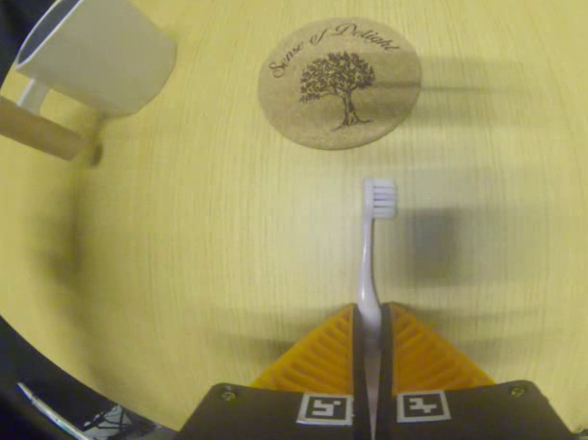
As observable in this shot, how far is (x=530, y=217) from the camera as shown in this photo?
0.124m

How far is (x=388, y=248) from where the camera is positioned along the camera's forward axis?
148 mm

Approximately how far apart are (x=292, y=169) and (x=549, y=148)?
0.145 metres

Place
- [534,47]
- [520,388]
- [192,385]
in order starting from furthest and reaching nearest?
1. [192,385]
2. [534,47]
3. [520,388]

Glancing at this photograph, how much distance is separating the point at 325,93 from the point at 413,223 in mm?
93

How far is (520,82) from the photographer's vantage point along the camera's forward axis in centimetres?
12.4

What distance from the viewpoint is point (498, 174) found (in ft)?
0.428

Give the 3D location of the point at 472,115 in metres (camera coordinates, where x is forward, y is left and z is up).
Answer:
(0.135, -0.093, 0.063)

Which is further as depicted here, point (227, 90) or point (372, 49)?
point (227, 90)

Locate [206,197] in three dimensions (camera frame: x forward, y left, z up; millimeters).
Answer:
(180, 53, 14)

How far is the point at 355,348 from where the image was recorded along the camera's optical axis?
0.111m

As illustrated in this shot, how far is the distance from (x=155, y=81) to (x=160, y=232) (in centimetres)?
11.8

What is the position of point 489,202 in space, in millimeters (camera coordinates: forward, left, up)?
(132, -97, 8)

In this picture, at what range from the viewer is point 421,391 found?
7.7 centimetres

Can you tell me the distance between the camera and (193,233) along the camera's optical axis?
18.3cm

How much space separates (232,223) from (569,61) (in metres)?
0.243

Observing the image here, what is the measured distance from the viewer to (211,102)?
0.183 metres

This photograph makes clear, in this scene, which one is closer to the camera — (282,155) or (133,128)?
(282,155)

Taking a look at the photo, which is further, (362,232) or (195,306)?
(195,306)

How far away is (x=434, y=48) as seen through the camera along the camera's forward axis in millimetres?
140

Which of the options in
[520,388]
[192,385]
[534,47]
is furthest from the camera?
[192,385]

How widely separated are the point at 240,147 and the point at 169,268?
0.321ft

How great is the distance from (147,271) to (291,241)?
0.360 ft
